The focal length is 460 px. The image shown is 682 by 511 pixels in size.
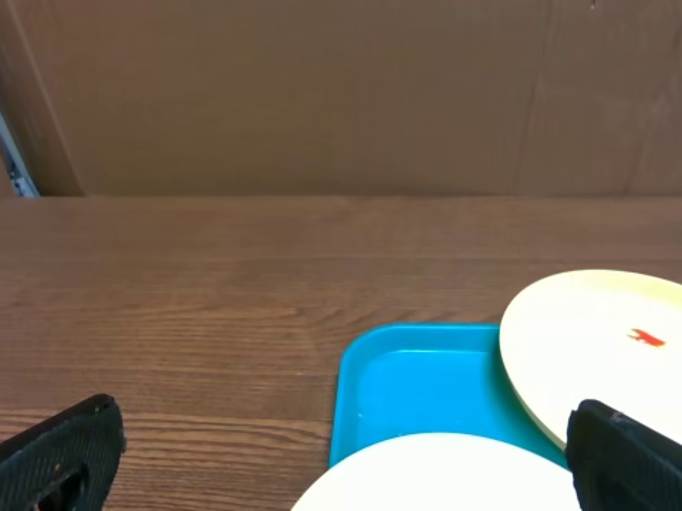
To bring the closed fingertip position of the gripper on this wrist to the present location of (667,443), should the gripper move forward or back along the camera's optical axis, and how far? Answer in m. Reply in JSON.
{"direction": "back", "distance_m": 0.023}

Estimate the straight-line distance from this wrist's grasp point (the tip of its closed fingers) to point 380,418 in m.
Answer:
0.214

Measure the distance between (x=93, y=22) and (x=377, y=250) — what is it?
16.59 inches

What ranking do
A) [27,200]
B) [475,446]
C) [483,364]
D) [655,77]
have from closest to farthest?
[475,446] → [483,364] → [655,77] → [27,200]

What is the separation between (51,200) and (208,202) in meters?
0.243

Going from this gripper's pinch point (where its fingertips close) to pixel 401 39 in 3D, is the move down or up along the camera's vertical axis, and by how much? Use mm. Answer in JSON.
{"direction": "up", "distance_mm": 271}

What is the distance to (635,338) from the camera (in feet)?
1.082

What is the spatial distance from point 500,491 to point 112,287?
0.387m

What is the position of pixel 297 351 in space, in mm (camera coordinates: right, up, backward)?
(-33, -74, -356)

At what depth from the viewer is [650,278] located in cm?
35.1

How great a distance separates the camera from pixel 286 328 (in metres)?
0.382

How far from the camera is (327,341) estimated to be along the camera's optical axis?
36.4cm

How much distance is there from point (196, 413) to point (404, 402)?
0.139 metres

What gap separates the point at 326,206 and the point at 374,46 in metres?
0.194

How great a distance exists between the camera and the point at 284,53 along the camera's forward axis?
0.525 m

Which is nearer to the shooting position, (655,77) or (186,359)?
(186,359)

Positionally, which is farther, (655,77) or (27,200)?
(27,200)

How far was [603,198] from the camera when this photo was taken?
0.553 m

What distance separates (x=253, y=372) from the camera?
340 millimetres

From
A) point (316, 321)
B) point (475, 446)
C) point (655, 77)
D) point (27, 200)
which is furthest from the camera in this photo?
point (27, 200)

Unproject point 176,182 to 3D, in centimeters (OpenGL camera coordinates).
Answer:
(-22.4, 10.0, -63.2)

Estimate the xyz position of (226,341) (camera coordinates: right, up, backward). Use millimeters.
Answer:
(-92, -69, -372)

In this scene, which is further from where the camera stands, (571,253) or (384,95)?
(384,95)

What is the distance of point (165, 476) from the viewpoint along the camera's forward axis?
0.270 metres

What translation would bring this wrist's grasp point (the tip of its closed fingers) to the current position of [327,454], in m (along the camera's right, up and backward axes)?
(-0.008, -0.086, -0.182)

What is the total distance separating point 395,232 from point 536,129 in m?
0.213

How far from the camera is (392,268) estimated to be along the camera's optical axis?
1.473 feet
